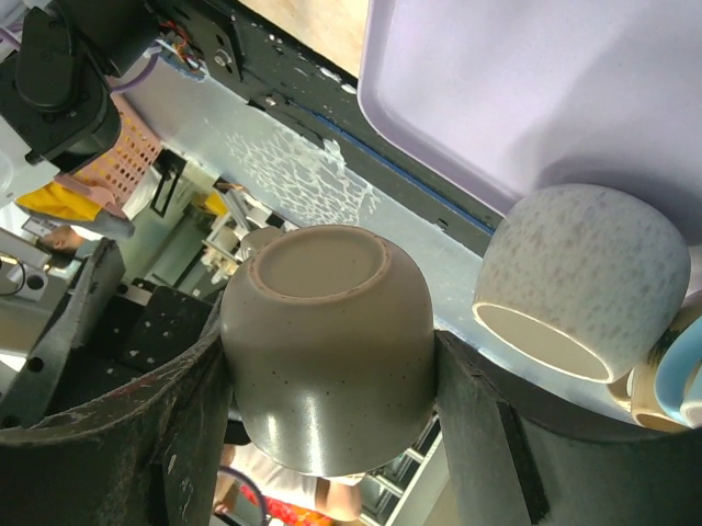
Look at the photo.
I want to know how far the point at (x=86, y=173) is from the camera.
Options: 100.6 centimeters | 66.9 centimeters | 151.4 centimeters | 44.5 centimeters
66.9 centimeters
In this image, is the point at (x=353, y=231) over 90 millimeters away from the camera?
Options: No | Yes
Yes
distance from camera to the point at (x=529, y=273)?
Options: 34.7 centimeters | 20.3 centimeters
20.3 centimeters
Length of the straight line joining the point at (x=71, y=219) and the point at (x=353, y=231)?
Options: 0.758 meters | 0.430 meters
0.758 meters
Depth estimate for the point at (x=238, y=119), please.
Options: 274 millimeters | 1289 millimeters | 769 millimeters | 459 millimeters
459 millimeters
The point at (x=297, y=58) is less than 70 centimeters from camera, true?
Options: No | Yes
Yes
